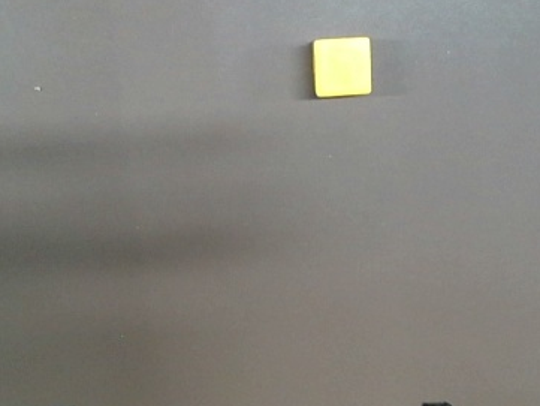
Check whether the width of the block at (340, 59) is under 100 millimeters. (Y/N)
Y

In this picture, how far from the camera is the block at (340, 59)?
I'd estimate 519 millimeters.

